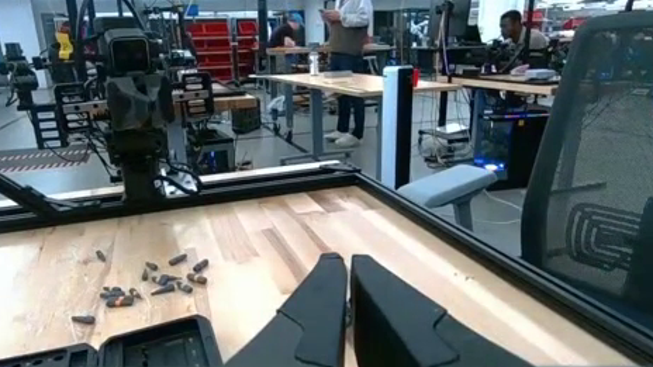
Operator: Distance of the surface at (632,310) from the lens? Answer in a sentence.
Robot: The surface at (632,310) is at a depth of 0.63 m.
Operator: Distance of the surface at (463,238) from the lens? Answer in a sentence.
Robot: The surface at (463,238) is at a depth of 0.55 m.
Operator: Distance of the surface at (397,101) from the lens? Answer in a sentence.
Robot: The surface at (397,101) is at a depth of 1.99 m.
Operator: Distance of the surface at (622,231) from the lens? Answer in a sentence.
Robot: The surface at (622,231) is at a depth of 0.65 m.
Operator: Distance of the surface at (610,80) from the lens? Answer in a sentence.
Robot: The surface at (610,80) is at a depth of 0.69 m.
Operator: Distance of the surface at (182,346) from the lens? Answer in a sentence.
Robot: The surface at (182,346) is at a depth of 0.37 m.
